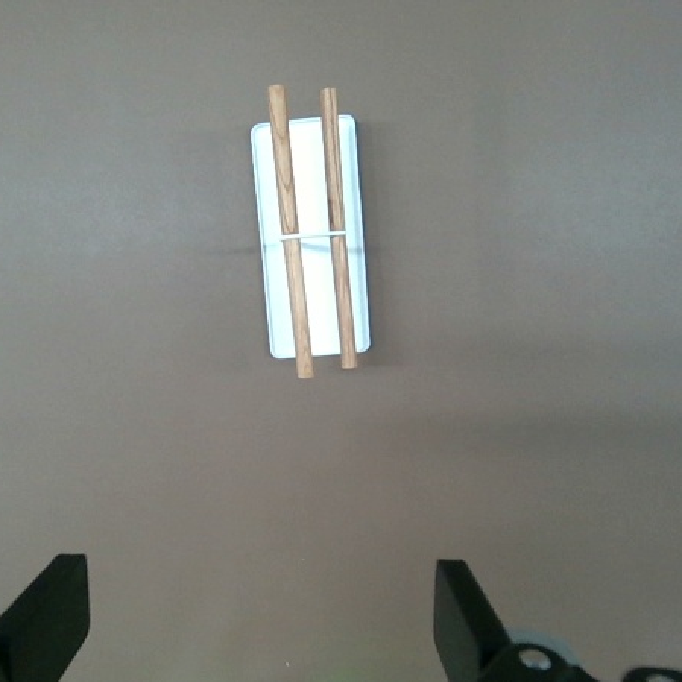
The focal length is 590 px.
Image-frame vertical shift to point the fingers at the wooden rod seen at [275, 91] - Up.
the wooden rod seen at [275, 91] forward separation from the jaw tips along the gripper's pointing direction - 33 centimeters.
